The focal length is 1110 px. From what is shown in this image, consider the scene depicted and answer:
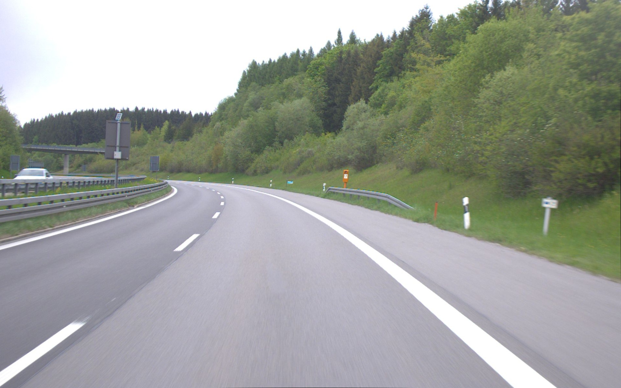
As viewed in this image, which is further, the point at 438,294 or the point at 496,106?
the point at 496,106

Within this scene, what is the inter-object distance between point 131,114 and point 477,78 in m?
22.3

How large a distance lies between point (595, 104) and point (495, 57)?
106 feet

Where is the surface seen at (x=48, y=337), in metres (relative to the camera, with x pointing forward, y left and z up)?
(10.54, 2.47, -1.39)

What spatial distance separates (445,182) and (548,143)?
2909 cm

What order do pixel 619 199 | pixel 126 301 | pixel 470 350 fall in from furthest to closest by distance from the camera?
1. pixel 619 199
2. pixel 126 301
3. pixel 470 350

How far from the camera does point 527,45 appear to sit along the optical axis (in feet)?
229

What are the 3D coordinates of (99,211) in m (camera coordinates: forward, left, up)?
(39.46, 7.46, -0.76)

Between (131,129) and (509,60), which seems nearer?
(131,129)

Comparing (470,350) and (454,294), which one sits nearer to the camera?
(470,350)

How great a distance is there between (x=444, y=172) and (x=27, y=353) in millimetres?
70430

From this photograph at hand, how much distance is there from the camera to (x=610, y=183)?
35.8 m

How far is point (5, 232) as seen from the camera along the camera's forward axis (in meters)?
25.8

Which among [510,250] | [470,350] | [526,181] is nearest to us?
[470,350]

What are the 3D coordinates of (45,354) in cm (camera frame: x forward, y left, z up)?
(957, 227, -141)

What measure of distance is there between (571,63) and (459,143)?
26.2m

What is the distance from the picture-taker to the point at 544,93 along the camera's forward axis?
47.9m

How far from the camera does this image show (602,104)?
121ft

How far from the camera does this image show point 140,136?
2579 inches

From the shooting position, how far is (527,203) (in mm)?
44826

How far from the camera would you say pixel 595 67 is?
37.0 meters

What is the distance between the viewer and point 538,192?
45458 mm

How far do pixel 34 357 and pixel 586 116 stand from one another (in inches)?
1259
